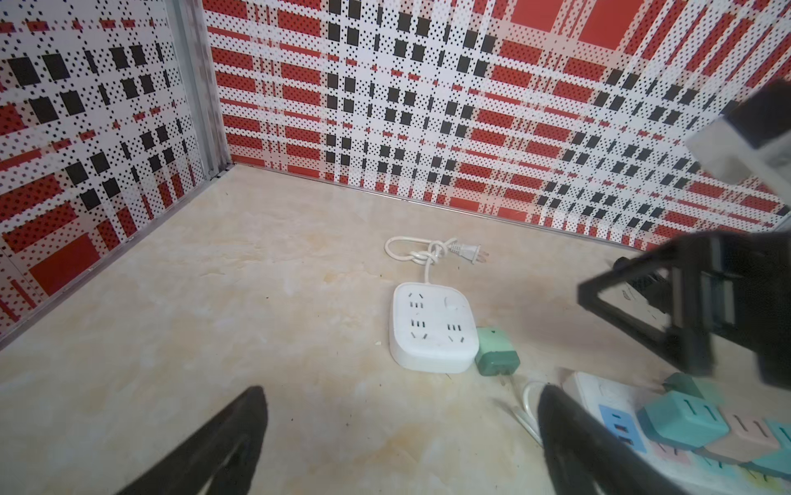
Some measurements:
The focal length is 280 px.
Panning which way, right or left, would be a mistake if you want the blue socket block seen at [682, 421] centred in the shot?
Answer: left
With the camera held level facing south, which way from centre lies the white power strip seen at [614, 401], west or east?
Answer: west
